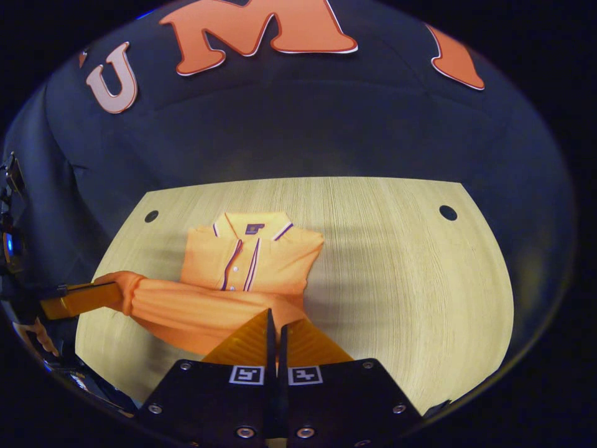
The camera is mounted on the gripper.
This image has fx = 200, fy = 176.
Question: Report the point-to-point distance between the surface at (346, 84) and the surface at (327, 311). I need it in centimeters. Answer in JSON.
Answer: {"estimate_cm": 45.1}

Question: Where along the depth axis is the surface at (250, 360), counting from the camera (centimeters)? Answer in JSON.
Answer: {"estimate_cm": 7.5}

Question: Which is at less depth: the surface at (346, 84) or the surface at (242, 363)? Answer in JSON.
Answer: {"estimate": "surface at (242, 363)"}

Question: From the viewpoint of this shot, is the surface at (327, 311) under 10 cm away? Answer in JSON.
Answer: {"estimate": false}

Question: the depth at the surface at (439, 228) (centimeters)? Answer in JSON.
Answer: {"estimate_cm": 36.2}

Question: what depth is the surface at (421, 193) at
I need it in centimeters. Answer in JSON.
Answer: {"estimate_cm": 45.2}

